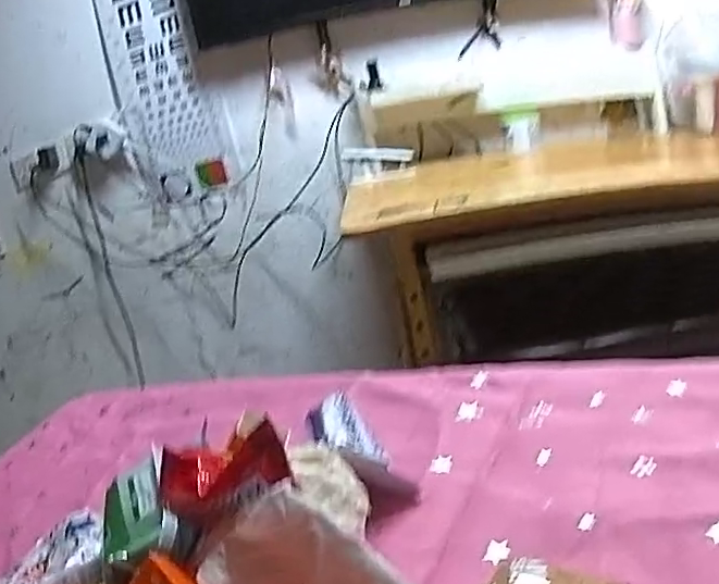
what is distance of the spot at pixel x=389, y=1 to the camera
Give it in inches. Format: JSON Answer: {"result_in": 57.5}
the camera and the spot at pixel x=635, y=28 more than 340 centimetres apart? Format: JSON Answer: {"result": false}
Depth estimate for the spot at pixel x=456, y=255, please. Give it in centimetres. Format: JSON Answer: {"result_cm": 101.8}
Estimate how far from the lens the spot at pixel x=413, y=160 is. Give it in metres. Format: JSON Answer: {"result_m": 1.614}
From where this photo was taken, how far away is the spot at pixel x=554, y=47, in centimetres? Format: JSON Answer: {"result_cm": 153.6}
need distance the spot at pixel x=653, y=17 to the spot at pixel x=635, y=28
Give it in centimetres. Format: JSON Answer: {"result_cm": 6.5}
